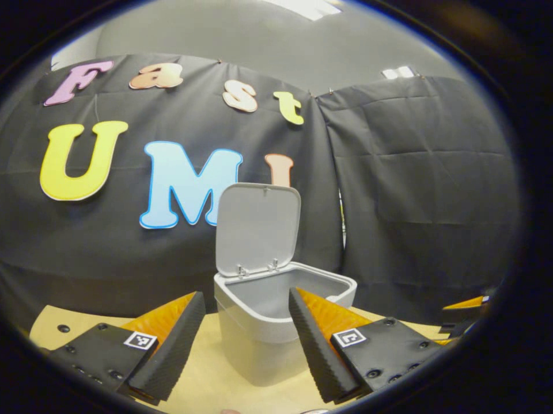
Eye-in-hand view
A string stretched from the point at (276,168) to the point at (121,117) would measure 69 centimetres.
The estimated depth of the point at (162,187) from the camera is 49 centimetres.
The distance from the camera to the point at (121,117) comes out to 39 centimetres.
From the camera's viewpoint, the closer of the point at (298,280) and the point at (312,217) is the point at (298,280).
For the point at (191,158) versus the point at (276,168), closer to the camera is the point at (191,158).
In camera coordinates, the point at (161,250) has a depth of 47 centimetres.
